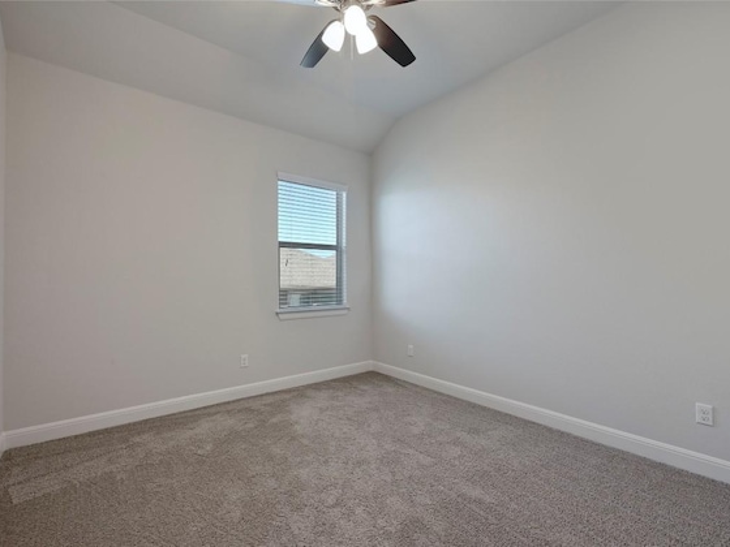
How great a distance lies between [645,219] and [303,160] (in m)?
3.01

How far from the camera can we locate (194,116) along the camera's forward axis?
3.15 m

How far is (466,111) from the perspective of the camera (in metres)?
3.41

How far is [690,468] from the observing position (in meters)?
2.18

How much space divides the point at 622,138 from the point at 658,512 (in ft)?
7.09

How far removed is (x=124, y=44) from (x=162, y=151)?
29.8 inches

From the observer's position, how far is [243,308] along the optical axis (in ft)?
11.3

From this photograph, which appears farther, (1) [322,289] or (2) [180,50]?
(1) [322,289]

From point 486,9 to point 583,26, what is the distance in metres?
0.73

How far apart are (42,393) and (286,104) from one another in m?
3.04

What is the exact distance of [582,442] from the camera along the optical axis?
2556 millimetres

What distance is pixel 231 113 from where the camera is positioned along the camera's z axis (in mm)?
3348

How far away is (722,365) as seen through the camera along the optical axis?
6.90 ft

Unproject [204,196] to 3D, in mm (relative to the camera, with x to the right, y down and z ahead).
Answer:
(-1439, -691, 3199)

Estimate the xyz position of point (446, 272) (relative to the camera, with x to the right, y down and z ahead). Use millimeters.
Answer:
(790, -6, 3593)

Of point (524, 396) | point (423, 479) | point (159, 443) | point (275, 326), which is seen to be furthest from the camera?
point (275, 326)

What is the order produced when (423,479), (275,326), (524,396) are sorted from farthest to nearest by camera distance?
1. (275,326)
2. (524,396)
3. (423,479)

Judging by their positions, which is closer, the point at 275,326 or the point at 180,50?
the point at 180,50

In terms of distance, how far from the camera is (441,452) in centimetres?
239

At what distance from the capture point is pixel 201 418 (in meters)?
2.89

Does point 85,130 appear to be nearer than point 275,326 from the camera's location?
Yes

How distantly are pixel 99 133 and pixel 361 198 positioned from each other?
8.57ft

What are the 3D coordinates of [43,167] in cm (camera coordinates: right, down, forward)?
(-226, -75, 248)
